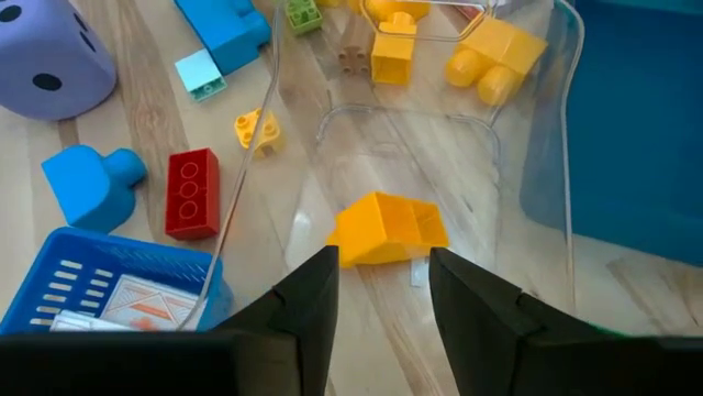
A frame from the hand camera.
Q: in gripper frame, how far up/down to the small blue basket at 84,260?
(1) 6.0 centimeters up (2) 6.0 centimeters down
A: 2
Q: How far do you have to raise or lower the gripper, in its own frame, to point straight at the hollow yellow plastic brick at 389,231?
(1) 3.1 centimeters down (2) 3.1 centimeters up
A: 1
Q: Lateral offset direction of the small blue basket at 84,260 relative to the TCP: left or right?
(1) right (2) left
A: 2
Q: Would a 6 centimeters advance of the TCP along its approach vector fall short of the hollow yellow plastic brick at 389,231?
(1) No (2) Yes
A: 2
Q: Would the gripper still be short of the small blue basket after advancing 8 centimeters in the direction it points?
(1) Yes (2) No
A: 1
